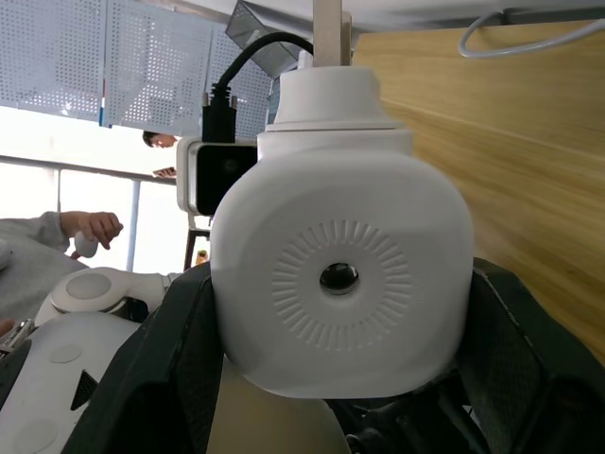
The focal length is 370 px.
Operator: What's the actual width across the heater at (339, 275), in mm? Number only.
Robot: 54
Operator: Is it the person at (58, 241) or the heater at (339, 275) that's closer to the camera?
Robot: heater
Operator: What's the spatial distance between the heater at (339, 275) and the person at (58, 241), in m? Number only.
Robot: 1.086
